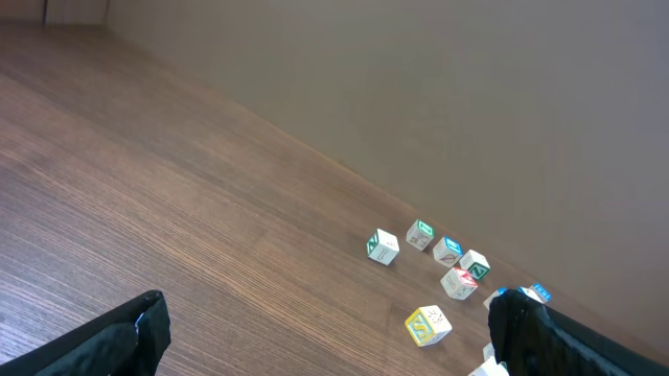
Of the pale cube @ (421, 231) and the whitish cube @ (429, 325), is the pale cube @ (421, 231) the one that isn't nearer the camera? yes
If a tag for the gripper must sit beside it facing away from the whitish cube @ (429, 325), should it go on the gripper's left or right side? left
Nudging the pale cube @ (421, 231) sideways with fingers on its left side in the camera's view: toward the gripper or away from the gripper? away from the gripper
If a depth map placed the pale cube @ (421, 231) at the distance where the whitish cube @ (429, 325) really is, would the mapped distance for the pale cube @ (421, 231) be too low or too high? too low
